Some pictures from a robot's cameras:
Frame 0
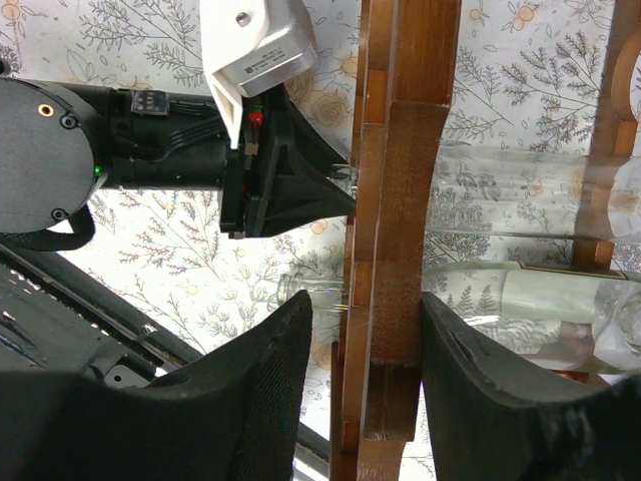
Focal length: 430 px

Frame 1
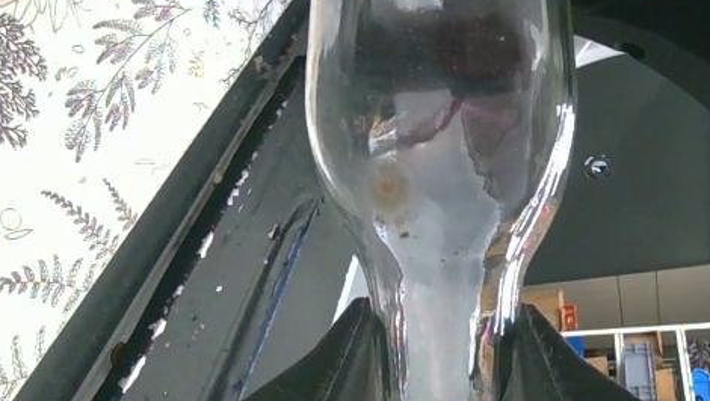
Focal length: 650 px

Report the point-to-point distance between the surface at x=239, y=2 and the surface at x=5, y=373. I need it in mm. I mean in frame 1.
Approx. 225 mm.
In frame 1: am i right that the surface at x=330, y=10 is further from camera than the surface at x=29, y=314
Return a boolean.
False
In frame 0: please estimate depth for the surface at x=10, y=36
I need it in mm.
Approx. 357 mm.
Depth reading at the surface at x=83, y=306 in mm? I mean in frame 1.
Approx. 247 mm.
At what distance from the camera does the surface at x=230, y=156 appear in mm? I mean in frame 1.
Approx. 347 mm.
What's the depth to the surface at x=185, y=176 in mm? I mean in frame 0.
Approx. 258 mm.
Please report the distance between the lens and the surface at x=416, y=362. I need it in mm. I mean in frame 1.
Approx. 121 mm.
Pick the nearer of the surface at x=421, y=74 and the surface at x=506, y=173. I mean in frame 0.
The surface at x=421, y=74.
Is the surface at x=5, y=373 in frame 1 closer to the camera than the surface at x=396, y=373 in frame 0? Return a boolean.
False
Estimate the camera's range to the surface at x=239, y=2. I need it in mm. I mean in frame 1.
Approx. 367 mm.
